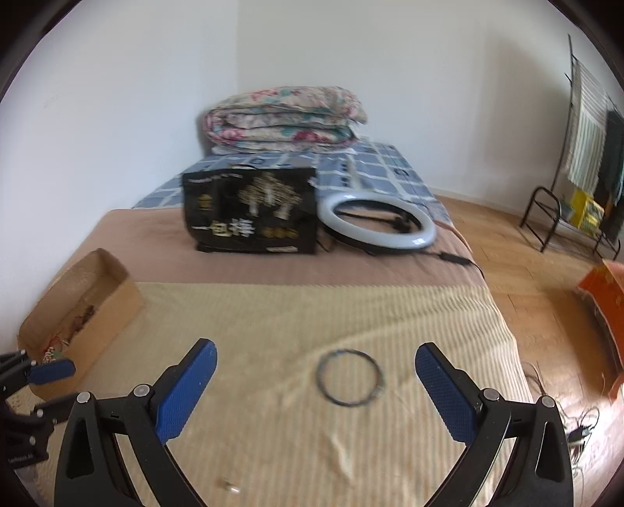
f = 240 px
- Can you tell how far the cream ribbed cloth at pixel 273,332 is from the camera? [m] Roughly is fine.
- 0.29 metres.
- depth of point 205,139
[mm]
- 1014 millimetres.
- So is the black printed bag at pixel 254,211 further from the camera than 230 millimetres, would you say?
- Yes.
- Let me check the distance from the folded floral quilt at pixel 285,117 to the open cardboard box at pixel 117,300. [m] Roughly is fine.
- 0.99 metres.
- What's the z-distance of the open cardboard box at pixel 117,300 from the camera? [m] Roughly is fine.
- 0.25 metres.
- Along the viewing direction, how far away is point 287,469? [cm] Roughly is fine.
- 17 centimetres.
